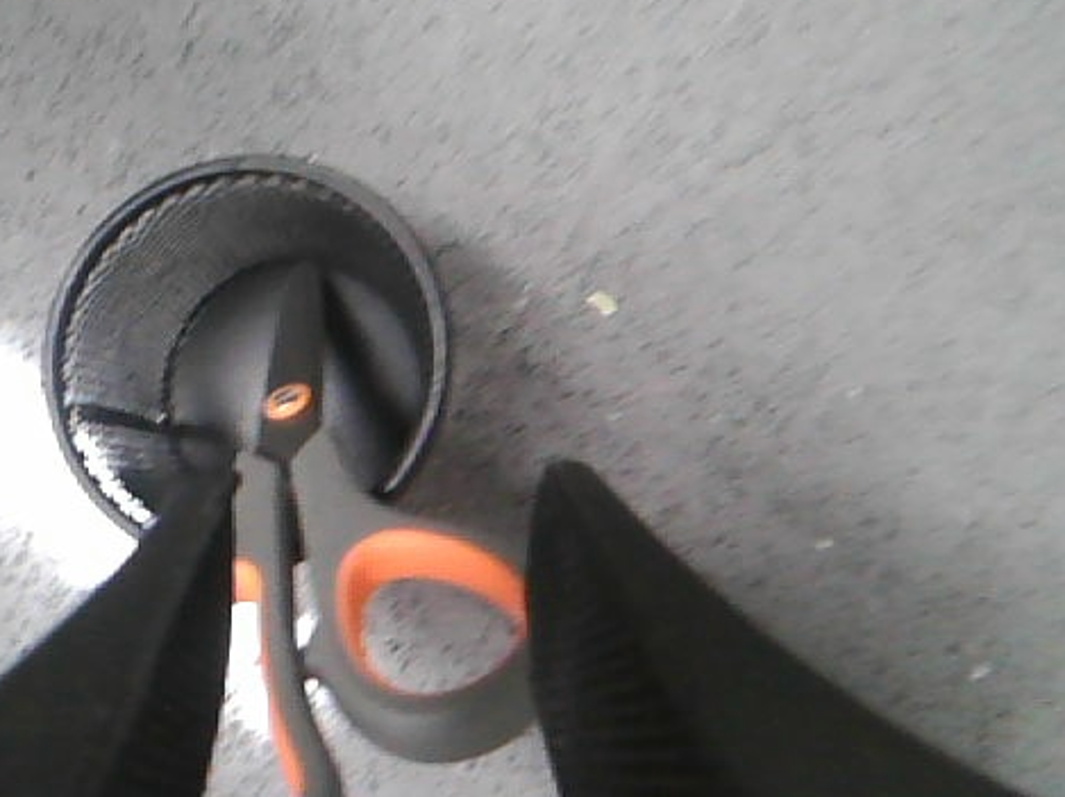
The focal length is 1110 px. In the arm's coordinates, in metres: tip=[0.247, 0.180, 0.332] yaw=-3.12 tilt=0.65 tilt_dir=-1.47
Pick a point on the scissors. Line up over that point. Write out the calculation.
Scissors: pixel (296, 484)
Where the gripper would land: (423, 565)
Error right in the image: about -0.024 m
Error up in the image: about 0.016 m
Image right, in the arm's axes = (cos(yaw), sin(yaw)) = (cos(-3.12), sin(-3.12)) = (-1.000, -0.022)
Image up, in the arm's axes = (-sin(yaw), cos(yaw)) = (0.022, -1.000)
Move = error right * image right + error up * image up = -0.024 * (-1.000, -0.022) + 0.016 * (0.022, -1.000) = (0.024, -0.015) m
Target = tip + move = (0.247, 0.180) + (0.024, -0.015) = (0.271, 0.165) m
Length of the move = sqrt(0.024^2 + (-0.015)^2) = 0.028 m
Lined up before moving (within 0.02 m)? 0.028 >= 0.02, so no
